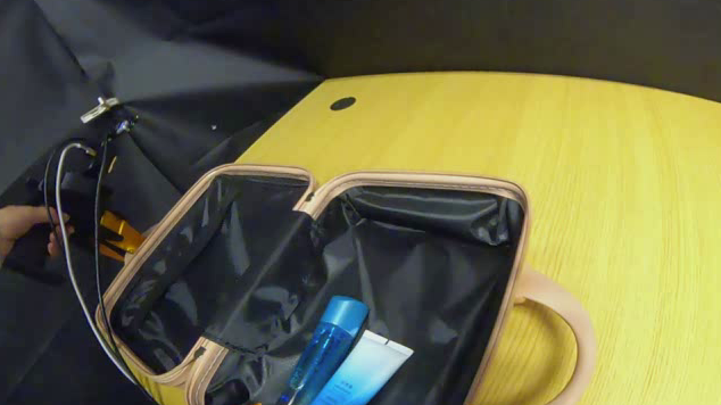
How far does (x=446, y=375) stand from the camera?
0.251 meters

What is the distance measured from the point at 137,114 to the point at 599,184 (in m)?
1.023

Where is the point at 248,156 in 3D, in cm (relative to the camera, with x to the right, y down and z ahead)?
(-22.9, -11.3, 72.6)

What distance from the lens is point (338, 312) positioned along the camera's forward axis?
1.035 feet

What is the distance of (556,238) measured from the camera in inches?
12.93

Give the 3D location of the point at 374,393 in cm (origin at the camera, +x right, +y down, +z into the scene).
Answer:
(1.2, 17.4, 26.0)

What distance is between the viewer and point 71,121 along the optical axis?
0.676 m

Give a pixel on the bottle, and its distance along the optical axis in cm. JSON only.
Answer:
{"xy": [321, 355], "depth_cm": 29.0}

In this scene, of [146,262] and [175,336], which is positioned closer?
[175,336]

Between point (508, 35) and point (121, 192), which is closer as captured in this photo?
point (508, 35)

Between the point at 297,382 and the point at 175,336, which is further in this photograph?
the point at 175,336

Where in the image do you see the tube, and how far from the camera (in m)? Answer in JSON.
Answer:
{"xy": [349, 389], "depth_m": 0.259}

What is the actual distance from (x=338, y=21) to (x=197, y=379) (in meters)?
0.667

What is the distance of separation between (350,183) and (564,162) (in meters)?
0.263

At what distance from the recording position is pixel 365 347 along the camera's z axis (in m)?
0.303

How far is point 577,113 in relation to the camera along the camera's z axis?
0.452 meters

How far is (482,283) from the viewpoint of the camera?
1.016 ft

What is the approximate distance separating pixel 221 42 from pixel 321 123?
0.355m

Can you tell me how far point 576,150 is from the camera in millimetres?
402
